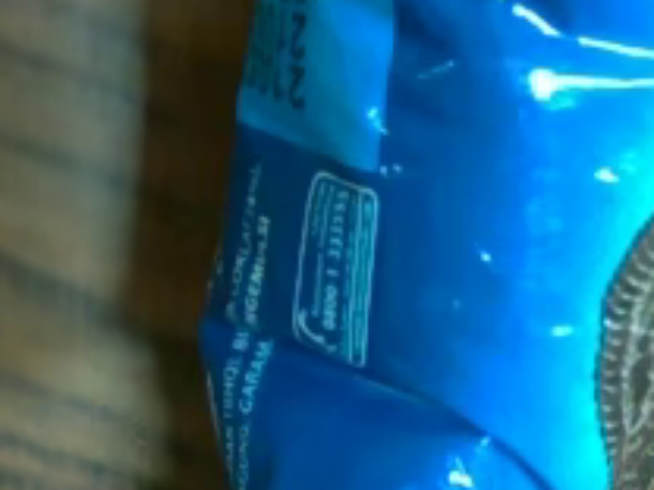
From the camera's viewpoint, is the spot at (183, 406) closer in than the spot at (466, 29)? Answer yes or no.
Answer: No
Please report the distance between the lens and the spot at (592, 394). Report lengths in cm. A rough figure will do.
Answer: About 7 centimeters.
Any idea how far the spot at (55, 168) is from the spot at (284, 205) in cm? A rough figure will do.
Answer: Estimated: 3 centimeters.
